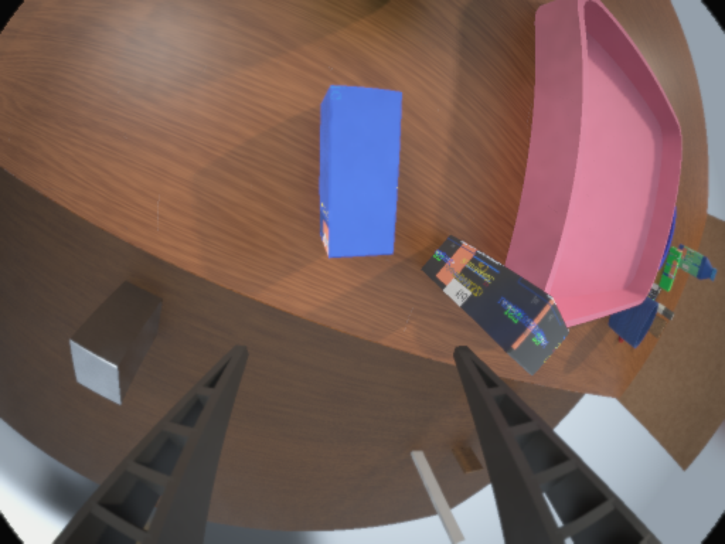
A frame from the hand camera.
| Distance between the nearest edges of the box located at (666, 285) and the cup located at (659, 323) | 102 mm |
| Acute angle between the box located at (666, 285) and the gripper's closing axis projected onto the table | 85 degrees |
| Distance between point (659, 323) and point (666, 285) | 127 mm |
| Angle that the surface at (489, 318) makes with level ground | 90 degrees |
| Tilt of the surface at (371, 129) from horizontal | 0 degrees |
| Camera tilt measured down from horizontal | 62 degrees |
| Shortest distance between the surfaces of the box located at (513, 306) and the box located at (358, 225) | 38 mm |
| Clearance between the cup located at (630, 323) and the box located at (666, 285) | 240 mm |
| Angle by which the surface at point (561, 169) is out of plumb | 0 degrees |
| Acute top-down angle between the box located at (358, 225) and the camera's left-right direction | 88 degrees |
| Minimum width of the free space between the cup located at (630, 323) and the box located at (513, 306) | 300 mm |
